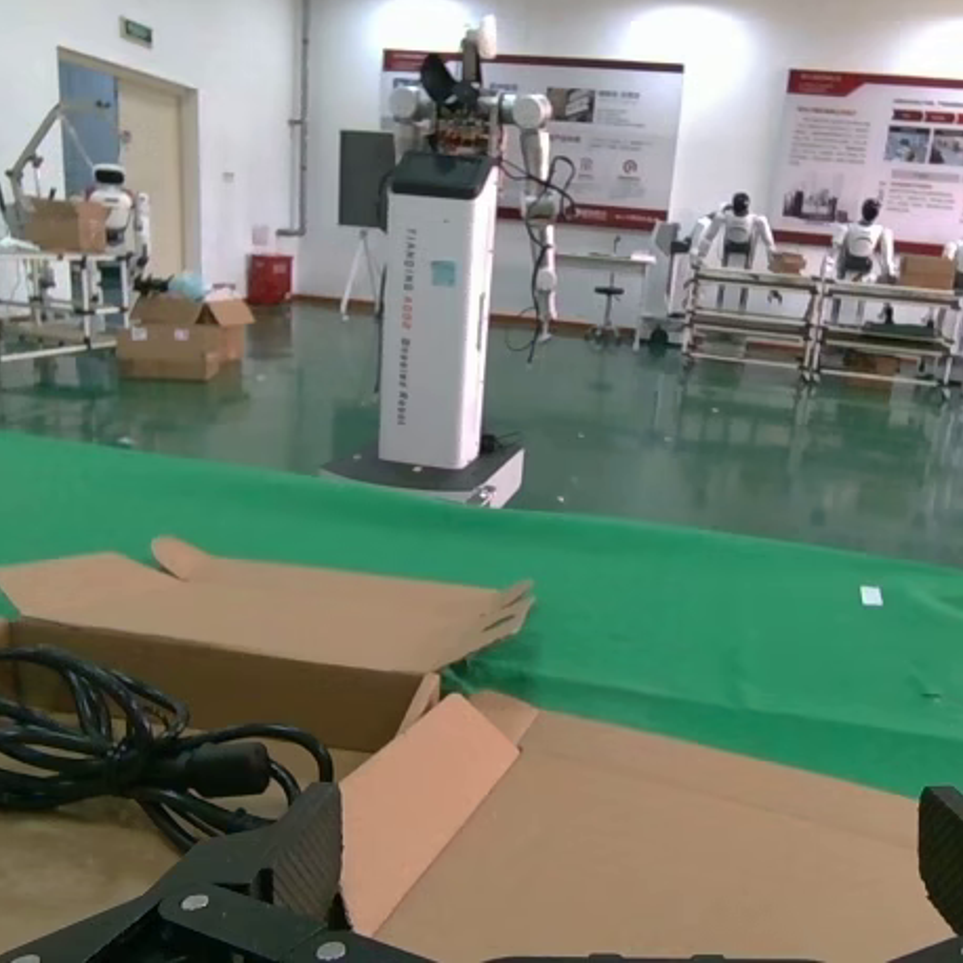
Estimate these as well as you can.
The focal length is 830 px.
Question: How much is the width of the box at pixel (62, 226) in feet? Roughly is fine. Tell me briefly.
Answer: It's about 1 ft across.

